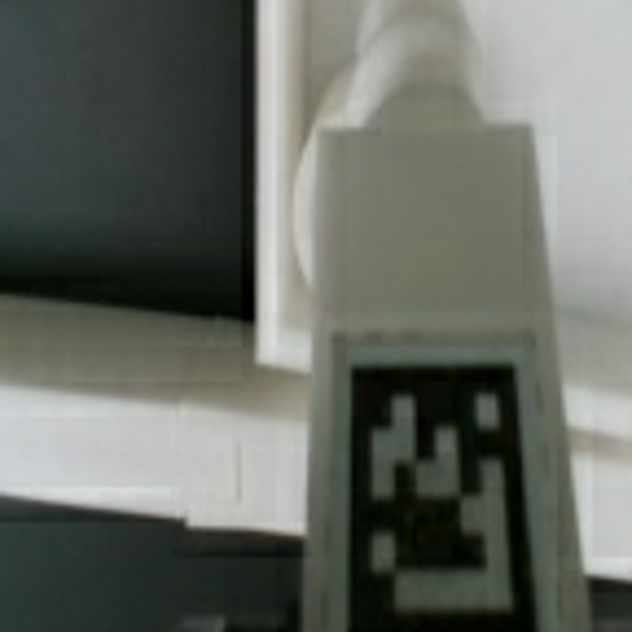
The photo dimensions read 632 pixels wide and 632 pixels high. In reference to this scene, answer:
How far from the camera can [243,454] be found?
0.193 m

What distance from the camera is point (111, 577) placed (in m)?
0.248

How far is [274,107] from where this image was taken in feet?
0.550

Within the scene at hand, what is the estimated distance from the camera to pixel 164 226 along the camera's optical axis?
8.36 inches

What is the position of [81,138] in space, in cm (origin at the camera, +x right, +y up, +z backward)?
(-6.8, 2.9, -21.0)

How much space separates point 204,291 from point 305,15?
0.061 metres

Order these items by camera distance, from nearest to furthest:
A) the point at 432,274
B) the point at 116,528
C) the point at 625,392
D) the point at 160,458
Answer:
the point at 432,274, the point at 625,392, the point at 160,458, the point at 116,528

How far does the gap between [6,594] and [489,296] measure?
224 mm

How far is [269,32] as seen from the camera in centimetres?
16.3

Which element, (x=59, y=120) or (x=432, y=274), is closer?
(x=432, y=274)

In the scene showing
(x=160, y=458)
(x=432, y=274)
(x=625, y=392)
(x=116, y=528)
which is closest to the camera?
(x=432, y=274)

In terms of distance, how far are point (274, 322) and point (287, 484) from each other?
2.8 cm

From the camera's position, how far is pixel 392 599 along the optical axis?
2.90 inches

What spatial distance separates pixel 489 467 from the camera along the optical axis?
77 millimetres

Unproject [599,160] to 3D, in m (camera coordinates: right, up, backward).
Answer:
(0.077, 0.024, -0.183)

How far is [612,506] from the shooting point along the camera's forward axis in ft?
0.587

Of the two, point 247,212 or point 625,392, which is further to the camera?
point 247,212

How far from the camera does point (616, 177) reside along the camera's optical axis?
18.3 centimetres

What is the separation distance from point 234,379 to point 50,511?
8.6 cm

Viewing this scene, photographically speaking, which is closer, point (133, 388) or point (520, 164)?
point (520, 164)

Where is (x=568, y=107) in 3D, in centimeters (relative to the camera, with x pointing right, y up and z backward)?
(6.8, 3.2, -18.1)

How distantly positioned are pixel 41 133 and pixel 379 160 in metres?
0.150

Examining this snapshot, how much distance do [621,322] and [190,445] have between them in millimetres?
123
